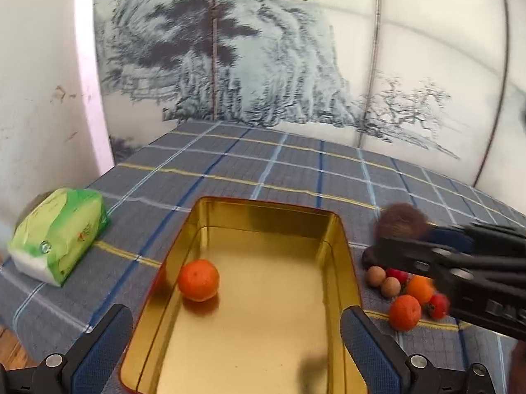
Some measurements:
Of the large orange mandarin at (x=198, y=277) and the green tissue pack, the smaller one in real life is the large orange mandarin.
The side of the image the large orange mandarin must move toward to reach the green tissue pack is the left.
